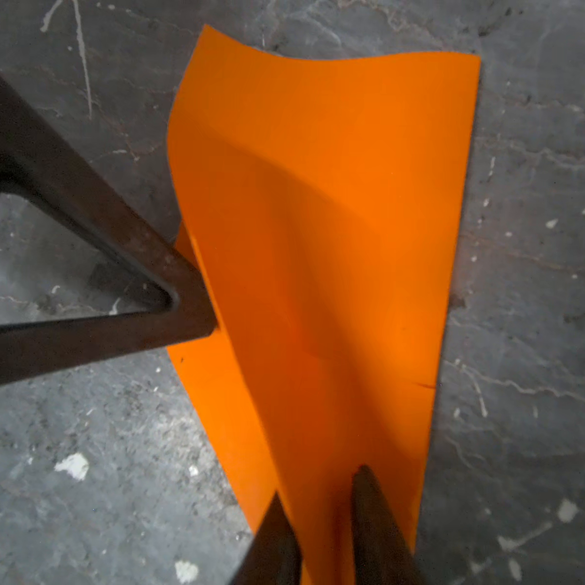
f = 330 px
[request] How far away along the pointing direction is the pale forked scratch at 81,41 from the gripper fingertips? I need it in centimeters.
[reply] About 11.6 cm along the axis.
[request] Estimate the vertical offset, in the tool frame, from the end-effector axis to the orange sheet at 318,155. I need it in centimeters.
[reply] You'd move 7.6 cm up.
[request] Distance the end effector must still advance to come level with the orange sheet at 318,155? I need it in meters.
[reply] 0.060 m forward.
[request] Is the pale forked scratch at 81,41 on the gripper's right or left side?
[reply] Going by the photo, left.
